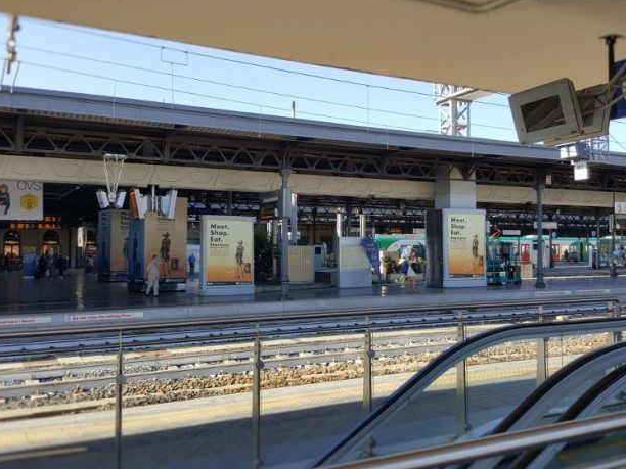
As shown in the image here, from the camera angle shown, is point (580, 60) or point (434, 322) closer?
point (580, 60)

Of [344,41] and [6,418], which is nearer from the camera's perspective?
[6,418]

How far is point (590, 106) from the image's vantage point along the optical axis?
6343mm

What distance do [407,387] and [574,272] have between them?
126 feet

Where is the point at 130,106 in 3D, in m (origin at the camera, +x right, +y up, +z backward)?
(-5.03, 3.53, -18.07)

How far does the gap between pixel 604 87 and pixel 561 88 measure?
393 mm

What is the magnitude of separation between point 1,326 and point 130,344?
11.9 meters

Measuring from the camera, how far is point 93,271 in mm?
41168

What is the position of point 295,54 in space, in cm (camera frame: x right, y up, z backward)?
(-17, 172, -618)

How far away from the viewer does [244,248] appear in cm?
2331

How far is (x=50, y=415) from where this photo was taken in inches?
203

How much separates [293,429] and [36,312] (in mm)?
12997

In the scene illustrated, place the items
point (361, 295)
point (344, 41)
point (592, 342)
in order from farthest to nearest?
point (361, 295)
point (592, 342)
point (344, 41)

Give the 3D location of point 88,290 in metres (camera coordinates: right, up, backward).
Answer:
(-8.75, -2.20, -25.58)

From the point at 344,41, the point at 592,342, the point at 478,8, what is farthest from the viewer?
the point at 592,342

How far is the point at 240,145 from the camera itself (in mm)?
22247

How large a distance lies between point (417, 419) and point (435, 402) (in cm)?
23

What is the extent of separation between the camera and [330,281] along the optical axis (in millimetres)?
28504

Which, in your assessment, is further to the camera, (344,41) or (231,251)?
(231,251)

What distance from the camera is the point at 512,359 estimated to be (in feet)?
21.3

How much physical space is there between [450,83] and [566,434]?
18.5 ft

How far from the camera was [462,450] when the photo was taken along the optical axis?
7.38ft

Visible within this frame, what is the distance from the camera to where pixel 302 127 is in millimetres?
20692
